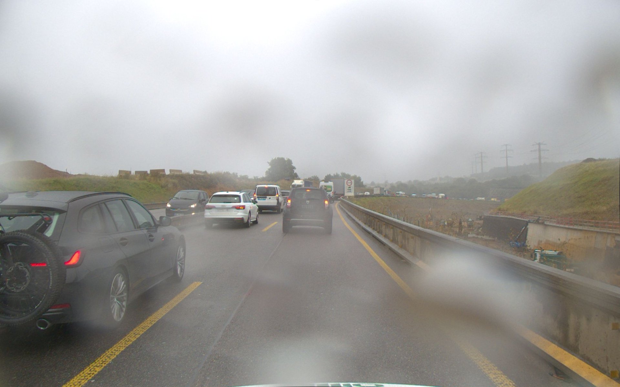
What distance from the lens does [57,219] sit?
4147 mm

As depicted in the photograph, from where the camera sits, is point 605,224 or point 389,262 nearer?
point 389,262

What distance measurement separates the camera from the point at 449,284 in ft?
26.5

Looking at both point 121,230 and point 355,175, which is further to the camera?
point 355,175

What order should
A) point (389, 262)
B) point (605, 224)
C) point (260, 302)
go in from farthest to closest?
point (605, 224) > point (389, 262) > point (260, 302)

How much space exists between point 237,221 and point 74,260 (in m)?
15.4

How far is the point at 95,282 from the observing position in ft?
15.4

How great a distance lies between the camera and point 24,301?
4197mm

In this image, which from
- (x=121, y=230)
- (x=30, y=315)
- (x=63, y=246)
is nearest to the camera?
(x=30, y=315)

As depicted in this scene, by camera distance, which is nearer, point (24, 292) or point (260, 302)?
point (24, 292)

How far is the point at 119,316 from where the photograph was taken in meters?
4.92

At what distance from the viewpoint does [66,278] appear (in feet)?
14.4

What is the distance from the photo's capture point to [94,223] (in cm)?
540

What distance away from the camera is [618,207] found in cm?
7688

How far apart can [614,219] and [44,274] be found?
82842 millimetres

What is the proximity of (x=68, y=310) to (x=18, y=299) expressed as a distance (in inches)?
31.0

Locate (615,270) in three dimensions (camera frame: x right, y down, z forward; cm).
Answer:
(3707, 938, 6432)

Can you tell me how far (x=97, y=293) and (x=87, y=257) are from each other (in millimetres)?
323

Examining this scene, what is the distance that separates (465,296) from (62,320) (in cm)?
515

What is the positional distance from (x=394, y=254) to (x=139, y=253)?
860 cm

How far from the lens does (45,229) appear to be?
13.9 ft

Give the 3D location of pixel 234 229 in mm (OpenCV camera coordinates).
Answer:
(-3109, 1448, 20062)

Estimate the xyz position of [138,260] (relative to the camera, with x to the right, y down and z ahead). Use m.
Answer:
(-2.13, 0.81, 6.30)
